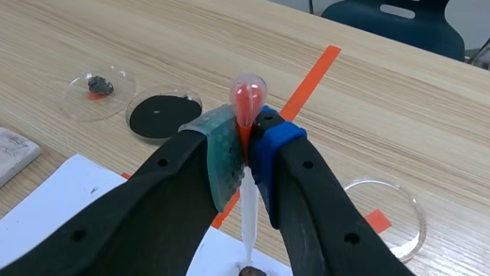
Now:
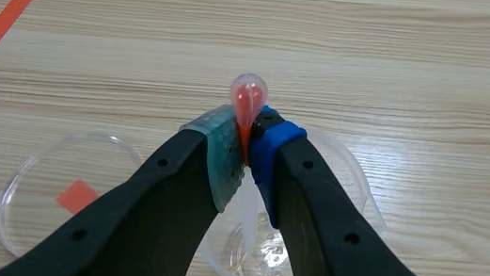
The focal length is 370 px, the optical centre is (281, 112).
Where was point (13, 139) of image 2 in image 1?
[329, 165]
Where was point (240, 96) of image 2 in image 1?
moved
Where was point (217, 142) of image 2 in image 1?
on the gripper
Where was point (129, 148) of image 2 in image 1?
[408, 198]
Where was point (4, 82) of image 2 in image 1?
[318, 122]
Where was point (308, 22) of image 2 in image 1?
out of view
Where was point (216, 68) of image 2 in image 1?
[469, 158]
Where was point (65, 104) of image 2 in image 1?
[361, 151]
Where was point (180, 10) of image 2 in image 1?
[438, 103]
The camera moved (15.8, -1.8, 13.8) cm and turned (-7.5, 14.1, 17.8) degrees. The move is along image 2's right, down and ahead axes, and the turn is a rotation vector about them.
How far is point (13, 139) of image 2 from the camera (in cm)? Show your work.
Match in image 1: (329, 165)
Lens distortion: small
With the camera's turn undone = (329, 165) rotated by (7.5, -14.1, -17.8) degrees = (245, 114)
Shift in x = 245 - 13 = 232 px
Pixels from centre = 245 - 281 = -36 px
Depth = (focal length * move right - pixels from centre * move ahead) / shift = (370 * 15.8 - (-36) * 13.8) / 232 = (5846 - (-496.8)) / 232 = 6342.8 / 232 = 27.3 cm
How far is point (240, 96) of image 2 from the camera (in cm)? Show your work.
Match in image 1: it moved, so can't triangulate
Estimated depth: about 11.5 cm
